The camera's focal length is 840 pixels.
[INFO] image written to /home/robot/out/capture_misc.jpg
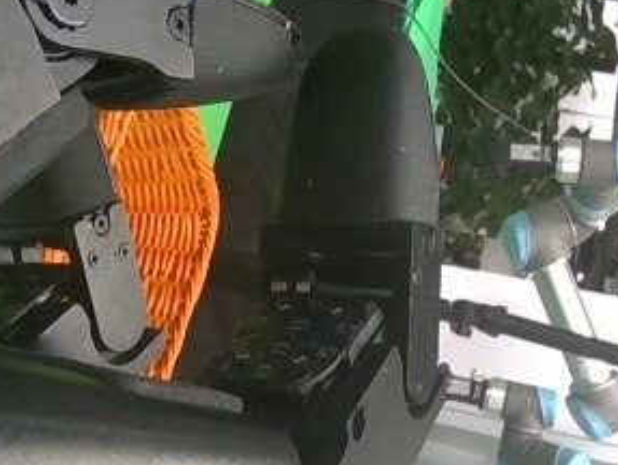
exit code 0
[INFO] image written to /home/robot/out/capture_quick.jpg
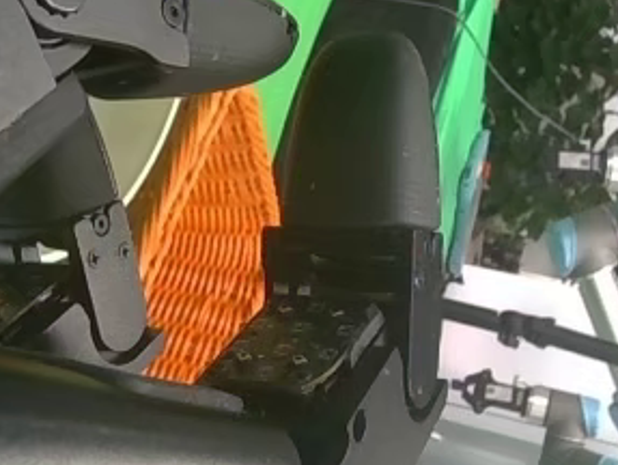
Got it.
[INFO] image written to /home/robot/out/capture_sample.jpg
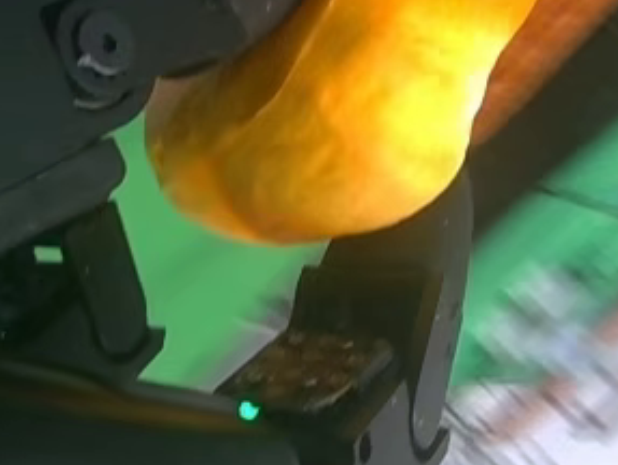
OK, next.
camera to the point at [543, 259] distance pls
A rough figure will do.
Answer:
Estimated at 0.9m.
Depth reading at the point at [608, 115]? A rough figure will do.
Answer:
That's 0.8m.
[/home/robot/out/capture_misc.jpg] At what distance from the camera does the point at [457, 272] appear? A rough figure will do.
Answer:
Roughly 2.2m.
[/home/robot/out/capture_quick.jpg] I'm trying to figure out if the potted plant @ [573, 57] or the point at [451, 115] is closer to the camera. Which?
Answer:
The point at [451, 115] is closest.
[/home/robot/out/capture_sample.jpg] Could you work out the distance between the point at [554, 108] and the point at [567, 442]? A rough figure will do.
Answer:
roughly 1.3m
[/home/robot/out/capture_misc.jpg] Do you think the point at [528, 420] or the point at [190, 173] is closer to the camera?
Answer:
The point at [190, 173] is nearer the lens.
